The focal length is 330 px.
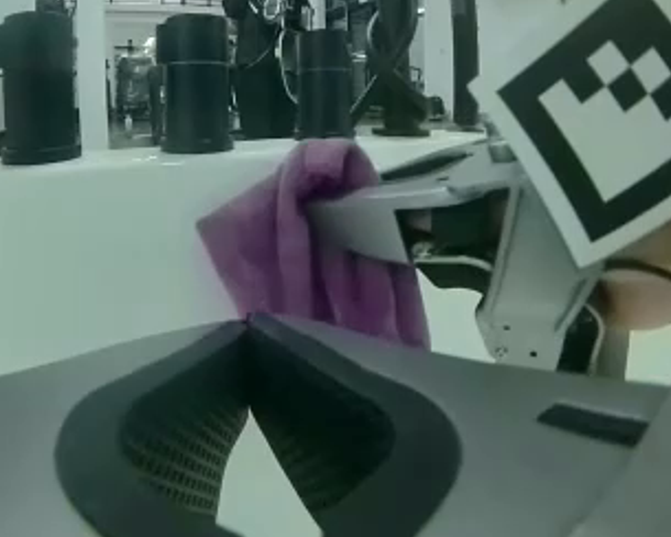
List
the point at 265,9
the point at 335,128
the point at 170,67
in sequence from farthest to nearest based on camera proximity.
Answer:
the point at 265,9 → the point at 335,128 → the point at 170,67

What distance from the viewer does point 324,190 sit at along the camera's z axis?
182 millimetres

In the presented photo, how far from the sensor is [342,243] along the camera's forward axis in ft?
0.597

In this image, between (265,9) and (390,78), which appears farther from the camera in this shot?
(265,9)

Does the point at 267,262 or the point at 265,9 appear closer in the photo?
the point at 267,262

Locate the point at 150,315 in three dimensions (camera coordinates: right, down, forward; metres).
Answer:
(-0.109, 0.035, 0.189)

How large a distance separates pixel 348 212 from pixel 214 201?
0.077 metres

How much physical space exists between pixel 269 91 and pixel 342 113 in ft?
5.387

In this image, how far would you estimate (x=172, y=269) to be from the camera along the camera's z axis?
0.604ft

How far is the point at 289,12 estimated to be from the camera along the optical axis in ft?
4.543

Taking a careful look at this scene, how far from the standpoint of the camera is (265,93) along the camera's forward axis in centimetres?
162.2

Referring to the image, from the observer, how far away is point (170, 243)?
17.7 centimetres

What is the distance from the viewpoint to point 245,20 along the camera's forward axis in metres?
1.443

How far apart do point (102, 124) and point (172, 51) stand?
2.557 m

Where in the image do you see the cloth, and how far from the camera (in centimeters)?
(291, 247), 18.5 centimeters

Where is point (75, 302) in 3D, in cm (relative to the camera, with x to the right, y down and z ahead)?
(-14.6, 3.0, 16.2)

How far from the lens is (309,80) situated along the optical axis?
0.221 meters

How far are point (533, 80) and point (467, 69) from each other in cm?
29.1
